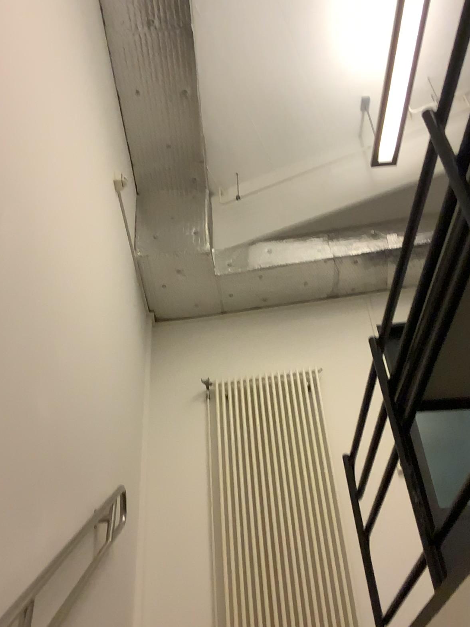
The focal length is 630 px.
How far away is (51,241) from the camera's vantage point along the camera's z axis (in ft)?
7.94

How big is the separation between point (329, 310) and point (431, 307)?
122 inches

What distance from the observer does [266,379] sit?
15.1 feet

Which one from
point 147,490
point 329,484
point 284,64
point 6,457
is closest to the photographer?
point 6,457

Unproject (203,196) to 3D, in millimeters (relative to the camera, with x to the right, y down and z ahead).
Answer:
(-241, -903, 4915)

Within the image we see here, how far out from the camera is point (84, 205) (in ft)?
10.2

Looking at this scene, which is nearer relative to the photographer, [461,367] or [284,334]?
[461,367]

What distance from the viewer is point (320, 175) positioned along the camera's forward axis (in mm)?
4920

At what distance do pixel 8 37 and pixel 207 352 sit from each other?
3.07 meters

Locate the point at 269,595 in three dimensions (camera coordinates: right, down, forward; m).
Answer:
(0.20, 1.63, 3.65)

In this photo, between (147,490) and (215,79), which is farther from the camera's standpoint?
(215,79)

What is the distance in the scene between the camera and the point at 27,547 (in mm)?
1937

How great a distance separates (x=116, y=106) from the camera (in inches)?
165

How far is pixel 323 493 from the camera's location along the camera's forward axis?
13.0 feet

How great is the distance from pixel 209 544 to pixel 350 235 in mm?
2417

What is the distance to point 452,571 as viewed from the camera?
175 cm

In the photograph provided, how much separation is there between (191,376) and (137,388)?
1.35 ft

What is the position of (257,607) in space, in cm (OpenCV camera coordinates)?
(13, 169, 362)

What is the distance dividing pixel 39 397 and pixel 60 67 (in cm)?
149

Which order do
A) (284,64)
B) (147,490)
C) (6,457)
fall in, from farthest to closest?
(284,64)
(147,490)
(6,457)

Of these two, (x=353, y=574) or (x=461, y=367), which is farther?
(x=353, y=574)

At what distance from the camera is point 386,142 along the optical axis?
13.7ft

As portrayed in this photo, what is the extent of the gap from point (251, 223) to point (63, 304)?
262 cm
